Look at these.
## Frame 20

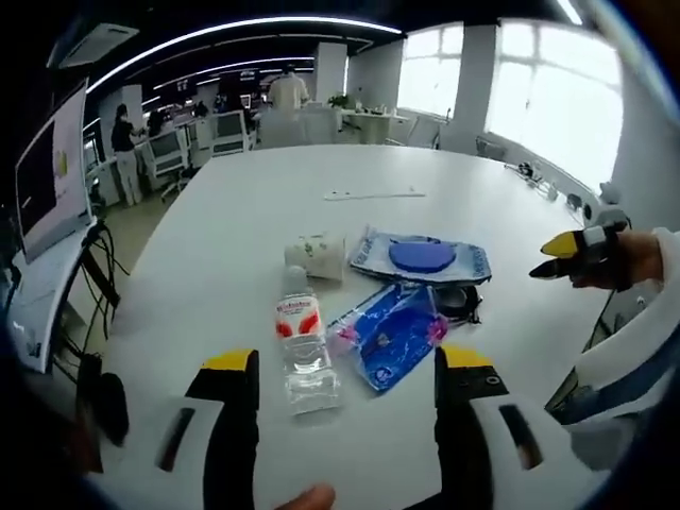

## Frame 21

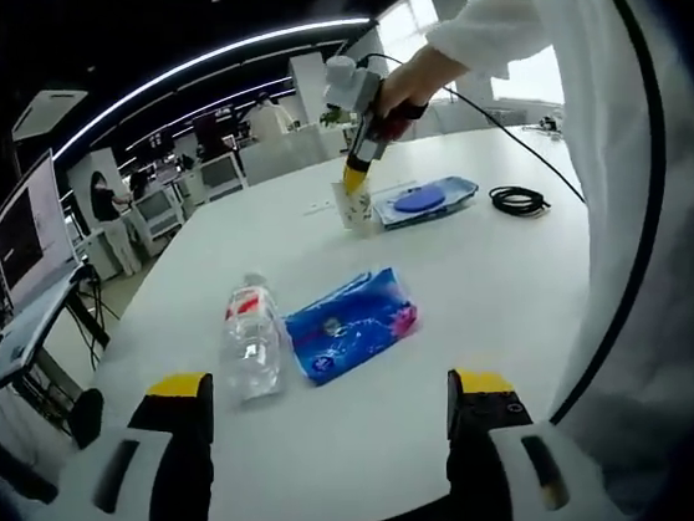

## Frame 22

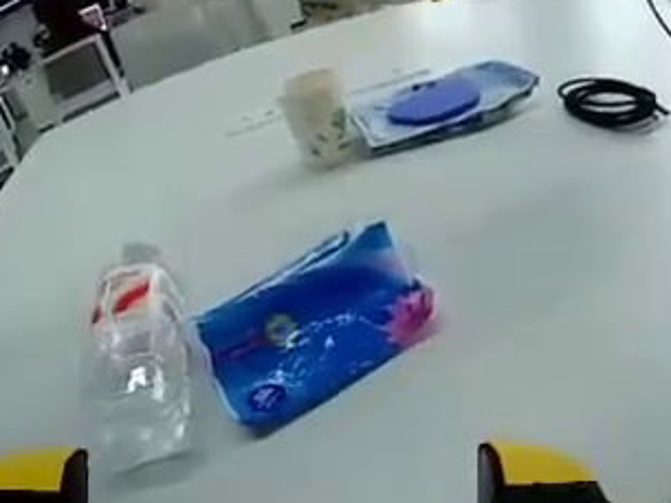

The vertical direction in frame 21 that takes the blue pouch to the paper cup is up.
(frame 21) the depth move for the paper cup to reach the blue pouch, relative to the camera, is closer
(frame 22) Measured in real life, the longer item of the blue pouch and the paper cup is the blue pouch.
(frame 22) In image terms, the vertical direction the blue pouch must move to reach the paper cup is up.
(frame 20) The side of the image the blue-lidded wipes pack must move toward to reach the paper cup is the left.
